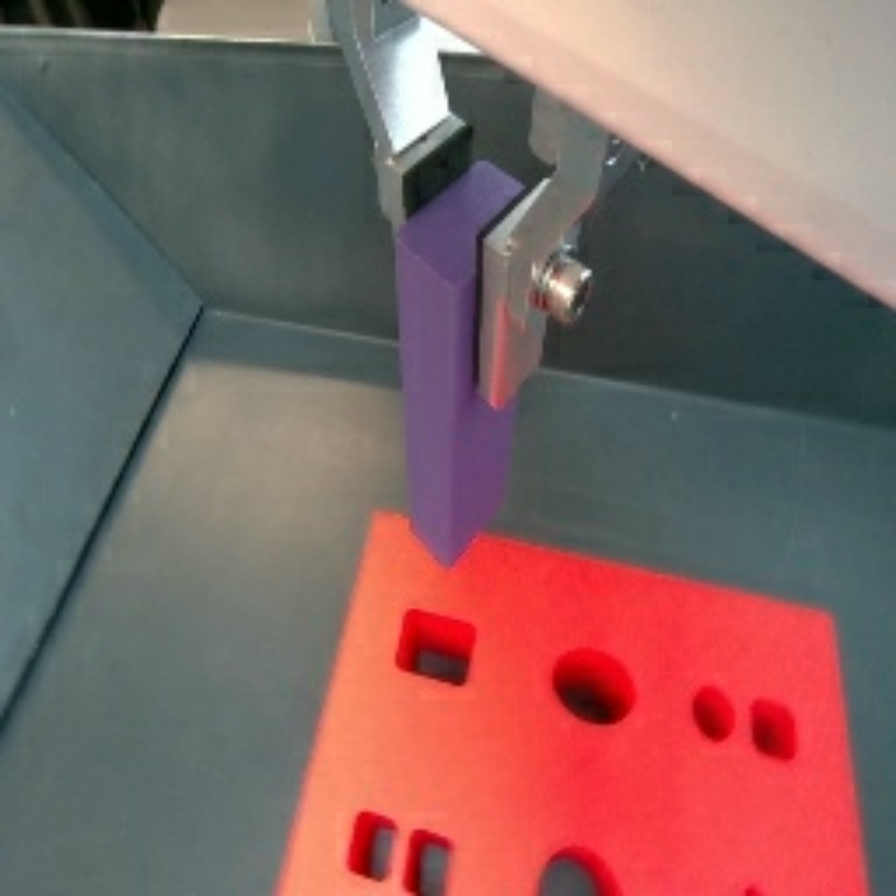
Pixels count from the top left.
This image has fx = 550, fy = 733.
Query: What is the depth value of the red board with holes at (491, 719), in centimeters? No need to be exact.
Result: 25 centimeters
